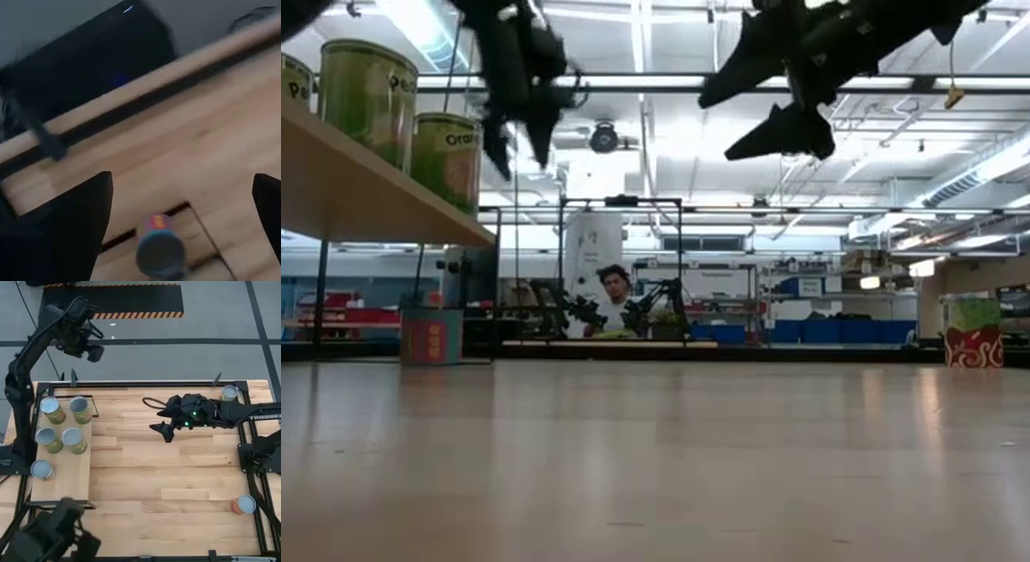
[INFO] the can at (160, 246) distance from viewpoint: 30.5 centimeters
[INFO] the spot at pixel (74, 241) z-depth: 7.1 centimeters
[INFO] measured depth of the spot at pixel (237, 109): 34.9 centimeters
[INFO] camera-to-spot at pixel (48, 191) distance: 35.9 centimeters
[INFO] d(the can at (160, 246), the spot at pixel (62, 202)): 25.8 centimeters
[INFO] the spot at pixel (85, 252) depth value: 7.9 centimeters
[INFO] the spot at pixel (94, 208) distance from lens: 8.4 centimeters
